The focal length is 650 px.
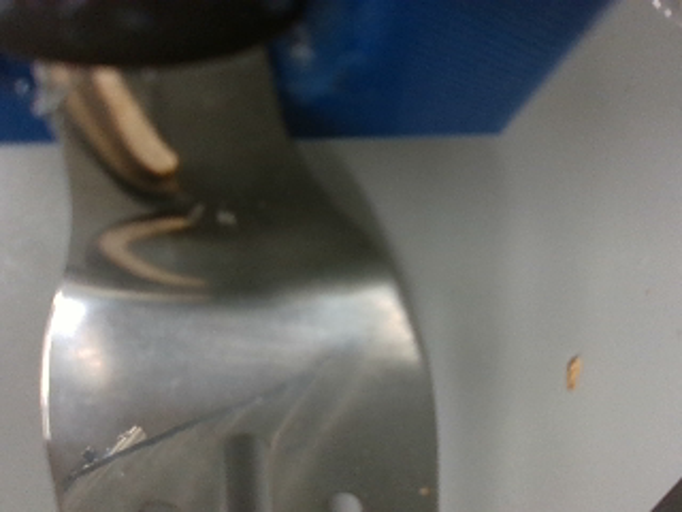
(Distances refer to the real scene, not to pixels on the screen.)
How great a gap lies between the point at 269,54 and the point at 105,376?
0.043 metres

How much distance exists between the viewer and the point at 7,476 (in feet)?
0.286

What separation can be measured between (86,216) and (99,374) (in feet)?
0.062

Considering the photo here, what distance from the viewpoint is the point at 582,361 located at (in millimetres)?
119

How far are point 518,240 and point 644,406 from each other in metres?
0.047

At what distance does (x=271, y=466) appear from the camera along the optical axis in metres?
0.088

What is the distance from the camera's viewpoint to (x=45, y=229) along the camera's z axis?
82mm

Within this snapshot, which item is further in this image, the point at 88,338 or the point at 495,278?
the point at 495,278

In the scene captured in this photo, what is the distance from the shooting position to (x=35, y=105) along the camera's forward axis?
7.3 centimetres

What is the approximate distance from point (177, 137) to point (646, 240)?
8.5cm

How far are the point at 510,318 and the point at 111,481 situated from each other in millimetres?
66

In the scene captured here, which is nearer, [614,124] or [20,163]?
[20,163]

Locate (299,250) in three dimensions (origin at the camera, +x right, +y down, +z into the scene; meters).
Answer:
(-0.007, 0.000, 0.084)

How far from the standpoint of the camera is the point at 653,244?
0.119 metres

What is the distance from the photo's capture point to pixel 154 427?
0.082 m

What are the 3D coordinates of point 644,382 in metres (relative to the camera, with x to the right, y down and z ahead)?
(0.056, 0.025, 0.125)

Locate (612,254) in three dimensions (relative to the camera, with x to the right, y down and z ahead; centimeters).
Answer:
(4.6, 0.0, 11.6)

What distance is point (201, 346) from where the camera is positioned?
8.1cm

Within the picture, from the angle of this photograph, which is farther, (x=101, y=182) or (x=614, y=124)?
(x=614, y=124)

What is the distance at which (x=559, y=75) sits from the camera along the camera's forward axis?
0.104 metres

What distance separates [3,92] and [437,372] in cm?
7.4
